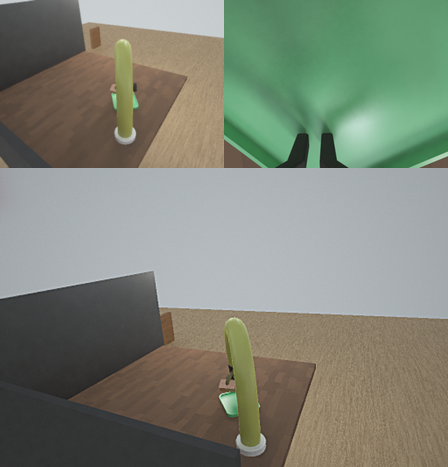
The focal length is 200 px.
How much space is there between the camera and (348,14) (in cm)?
7.8

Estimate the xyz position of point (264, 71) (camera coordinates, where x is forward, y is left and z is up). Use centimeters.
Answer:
(9.4, 3.4, 0.6)

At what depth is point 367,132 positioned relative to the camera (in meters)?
0.107

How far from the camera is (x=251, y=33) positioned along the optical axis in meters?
0.085

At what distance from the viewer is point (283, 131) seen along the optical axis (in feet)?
0.365

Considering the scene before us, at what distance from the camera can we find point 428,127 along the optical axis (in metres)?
0.101

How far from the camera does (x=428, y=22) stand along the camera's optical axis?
0.077 meters

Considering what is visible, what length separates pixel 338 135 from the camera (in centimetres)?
10.9

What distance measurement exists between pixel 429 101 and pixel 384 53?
33 mm

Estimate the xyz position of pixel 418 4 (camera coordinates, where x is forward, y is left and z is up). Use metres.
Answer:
(0.074, -0.031, 0.030)

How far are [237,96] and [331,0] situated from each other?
0.068 metres

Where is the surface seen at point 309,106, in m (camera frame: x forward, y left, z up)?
(0.101, 0.013, -0.011)

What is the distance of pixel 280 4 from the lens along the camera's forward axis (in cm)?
7.9

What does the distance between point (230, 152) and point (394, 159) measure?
0.102 m

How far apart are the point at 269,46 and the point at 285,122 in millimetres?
43

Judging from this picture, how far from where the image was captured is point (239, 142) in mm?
110
